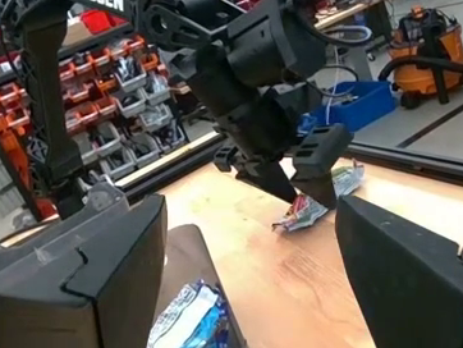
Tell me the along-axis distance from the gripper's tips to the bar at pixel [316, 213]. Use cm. 30.3 centimetres
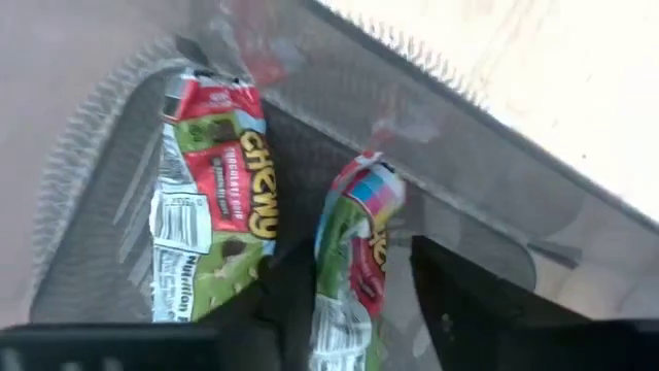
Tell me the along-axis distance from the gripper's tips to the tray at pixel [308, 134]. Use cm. 2.1 centimetres
